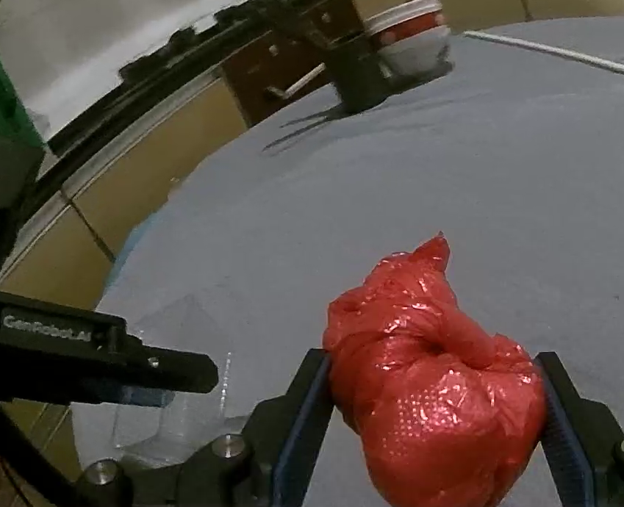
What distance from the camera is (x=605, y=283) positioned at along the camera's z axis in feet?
0.71

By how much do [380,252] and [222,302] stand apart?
156 millimetres

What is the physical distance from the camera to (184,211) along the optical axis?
2.076 ft

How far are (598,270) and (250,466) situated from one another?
23.3 centimetres

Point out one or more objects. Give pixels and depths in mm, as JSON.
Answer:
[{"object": "white rod", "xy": [611, 66], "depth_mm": 394}, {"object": "dark stand", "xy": [357, 76], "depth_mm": 591}]

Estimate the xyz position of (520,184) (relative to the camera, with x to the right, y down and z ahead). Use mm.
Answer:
(161, -54, 324)

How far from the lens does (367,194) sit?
0.42 m

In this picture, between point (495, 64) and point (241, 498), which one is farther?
point (495, 64)

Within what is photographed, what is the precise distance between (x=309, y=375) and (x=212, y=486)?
4.2 cm

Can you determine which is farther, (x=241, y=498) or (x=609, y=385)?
(x=609, y=385)

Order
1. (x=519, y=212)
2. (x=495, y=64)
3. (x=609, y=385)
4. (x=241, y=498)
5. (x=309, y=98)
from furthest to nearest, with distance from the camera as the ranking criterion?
(x=309, y=98)
(x=495, y=64)
(x=519, y=212)
(x=609, y=385)
(x=241, y=498)

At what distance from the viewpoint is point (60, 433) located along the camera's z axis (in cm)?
64.4

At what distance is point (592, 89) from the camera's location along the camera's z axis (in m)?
0.38

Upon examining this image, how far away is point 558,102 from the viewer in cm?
39.2

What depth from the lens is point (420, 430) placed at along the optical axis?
0.09m

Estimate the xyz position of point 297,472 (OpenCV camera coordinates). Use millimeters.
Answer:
(-5, 45, 87)

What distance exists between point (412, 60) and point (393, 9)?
0.08 metres

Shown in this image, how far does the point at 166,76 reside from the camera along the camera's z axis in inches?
31.86
